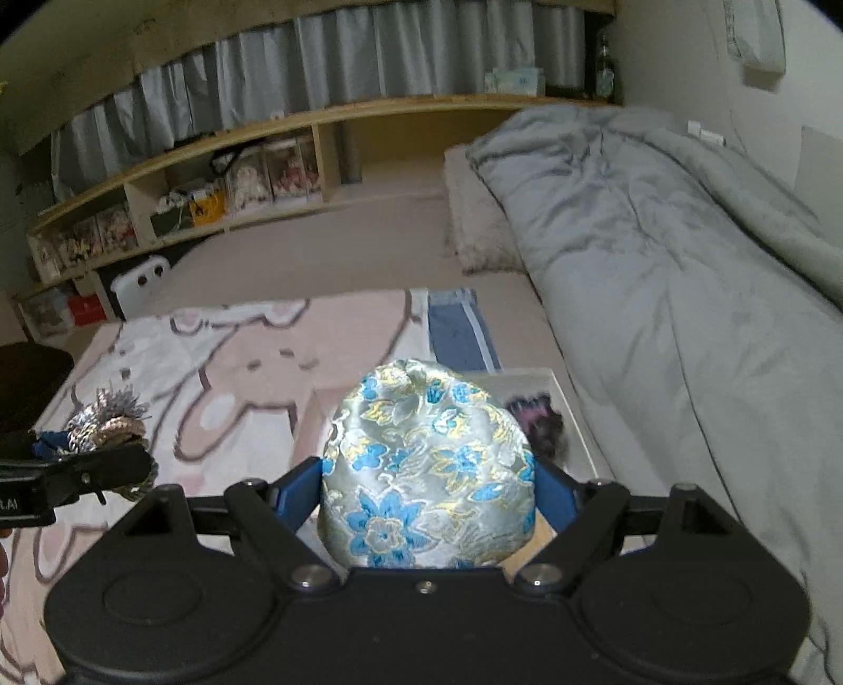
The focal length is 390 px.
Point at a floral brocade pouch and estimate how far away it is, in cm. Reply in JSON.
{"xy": [427, 474], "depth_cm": 12.0}
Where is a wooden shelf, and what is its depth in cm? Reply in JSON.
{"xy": [318, 165], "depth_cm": 97.6}
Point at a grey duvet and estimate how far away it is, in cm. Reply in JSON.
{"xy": [658, 253], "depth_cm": 48.5}
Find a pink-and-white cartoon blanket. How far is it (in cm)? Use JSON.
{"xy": [221, 380], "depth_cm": 51.1}
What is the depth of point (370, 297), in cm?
63.3
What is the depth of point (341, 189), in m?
1.19
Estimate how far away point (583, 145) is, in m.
0.66
